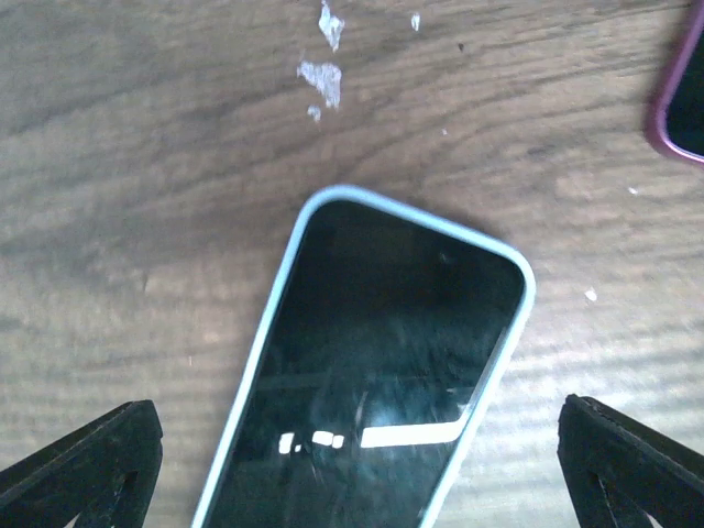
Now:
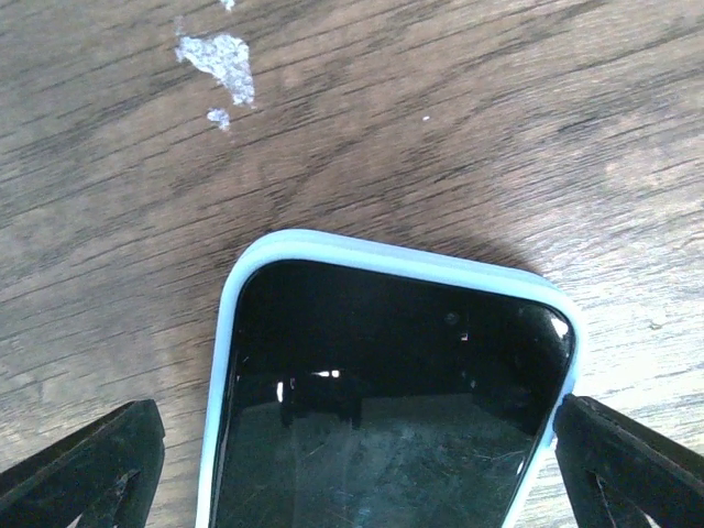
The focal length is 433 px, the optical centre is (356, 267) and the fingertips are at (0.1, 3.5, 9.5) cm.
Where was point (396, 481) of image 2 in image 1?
[392, 380]
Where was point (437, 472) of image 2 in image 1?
[420, 379]
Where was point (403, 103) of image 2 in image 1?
[431, 121]
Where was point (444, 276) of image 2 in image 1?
[444, 229]
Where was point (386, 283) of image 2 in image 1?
[407, 224]
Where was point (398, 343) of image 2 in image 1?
[409, 269]
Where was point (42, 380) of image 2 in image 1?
[149, 273]
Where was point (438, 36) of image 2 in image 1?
[458, 84]
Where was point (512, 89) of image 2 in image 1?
[500, 122]
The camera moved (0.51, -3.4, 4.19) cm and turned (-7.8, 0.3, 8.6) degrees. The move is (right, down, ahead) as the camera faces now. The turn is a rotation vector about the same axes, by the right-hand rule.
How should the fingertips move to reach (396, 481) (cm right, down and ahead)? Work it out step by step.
Match in image 1: (392, 380)
Lens distortion: small
Corrected for the turn = (392, 380) rotated by (7.8, -0.3, -8.6) degrees = (401, 313)
Disparity in y = 313 - 481 = -168 px
Pixels from centre = 313 - 267 = 46 px
Depth = (focal length * move down - pixels from centre * move ahead) / disparity = (433 * (-3.4) - 46 * 4.19) / (-168) = (-1472.2 - 192.74) / (-168) = -1664.94 / (-168) = 9.9 cm
Right of the camera = (x - centre x) * depth / focal length = (396 - 356) * 9.9 / 433 = 0.9 cm
Down from the camera = (y - centre y) * depth / focal length = (481 - 267) * 9.9 / 433 = 4.9 cm
Offset = (right, down, depth) - fingertips = (0.9, 4.9, 9.9) - (0.1, 3.5, 9.5) = (0.8, 1.4, 0.4) cm
If I closed now, would that point be between the fingertips? maybe
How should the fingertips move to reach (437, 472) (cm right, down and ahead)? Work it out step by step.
Match in image 1: (420, 379)
Lens distortion: small
Corrected for the turn = (420, 379) rotated by (7.8, -0.3, -8.6) degrees = (427, 308)
Disparity in y = 308 - 472 = -164 px
Pixels from centre = 308 - 267 = 41 px
Depth = (focal length * move down - pixels from centre * move ahead) / disparity = (433 * (-3.4) - 41 * 4.19) / (-164) = (-1472.2 - 171.79) / (-164) = -1643.99 / (-164) = 10.0 cm
Right of the camera = (x - centre x) * depth / focal length = (437 - 356) * 10.0 / 433 = 1.9 cm
Down from the camera = (y - centre y) * depth / focal length = (472 - 267) * 10.0 / 433 = 4.7 cm
Offset = (right, down, depth) - fingertips = (1.9, 4.7, 10.0) - (0.1, 3.5, 9.5) = (1.8, 1.2, 0.5) cm
If I closed now, would that point be between the fingertips? maybe
